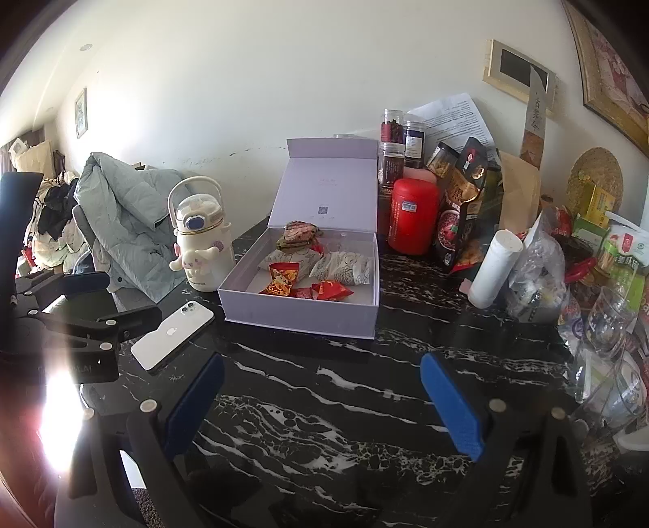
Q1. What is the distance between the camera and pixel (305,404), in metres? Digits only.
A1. 0.26

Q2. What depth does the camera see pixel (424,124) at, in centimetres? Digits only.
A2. 47

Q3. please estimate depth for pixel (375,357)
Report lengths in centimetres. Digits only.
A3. 31

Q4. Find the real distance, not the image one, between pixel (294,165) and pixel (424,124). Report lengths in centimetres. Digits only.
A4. 34

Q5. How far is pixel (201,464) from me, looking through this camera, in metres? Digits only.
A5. 0.18

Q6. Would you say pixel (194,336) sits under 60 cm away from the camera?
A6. Yes

